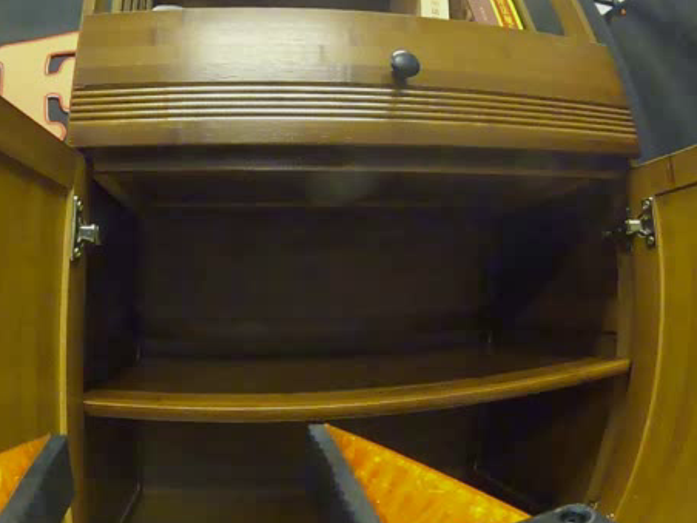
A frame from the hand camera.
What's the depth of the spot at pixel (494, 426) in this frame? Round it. 0.77 meters.
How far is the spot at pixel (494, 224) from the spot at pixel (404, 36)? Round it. 0.46 meters.
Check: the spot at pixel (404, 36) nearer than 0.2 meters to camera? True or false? False.
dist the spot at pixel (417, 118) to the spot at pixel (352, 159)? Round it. 0.07 meters.
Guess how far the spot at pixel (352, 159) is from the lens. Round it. 0.39 meters.
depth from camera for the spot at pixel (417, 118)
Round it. 0.39 meters.
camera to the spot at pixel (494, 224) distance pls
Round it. 0.80 meters.
